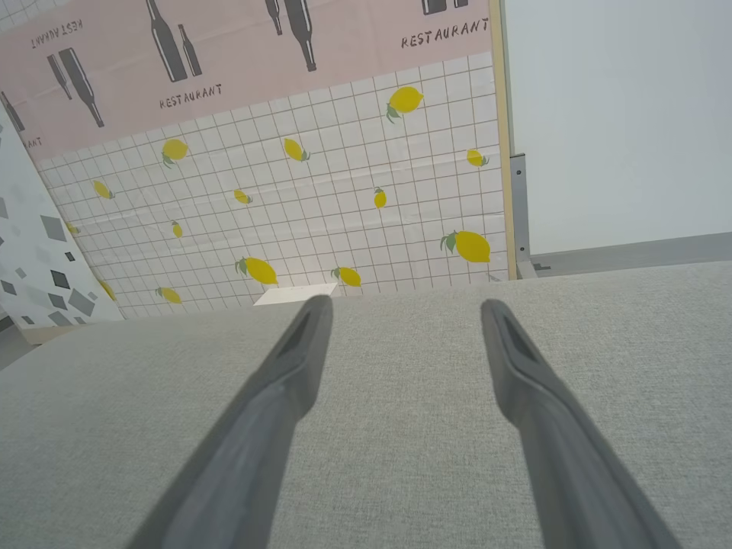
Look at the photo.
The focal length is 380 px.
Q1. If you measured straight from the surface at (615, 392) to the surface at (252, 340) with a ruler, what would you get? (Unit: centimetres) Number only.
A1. 33.1

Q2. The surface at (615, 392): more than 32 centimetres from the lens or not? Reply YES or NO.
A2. NO

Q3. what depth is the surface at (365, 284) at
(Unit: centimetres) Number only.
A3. 96.2

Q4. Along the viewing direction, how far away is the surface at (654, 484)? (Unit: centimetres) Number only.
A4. 18.0

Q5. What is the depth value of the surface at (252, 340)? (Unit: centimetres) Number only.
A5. 40.6

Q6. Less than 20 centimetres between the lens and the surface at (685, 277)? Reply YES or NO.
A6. NO

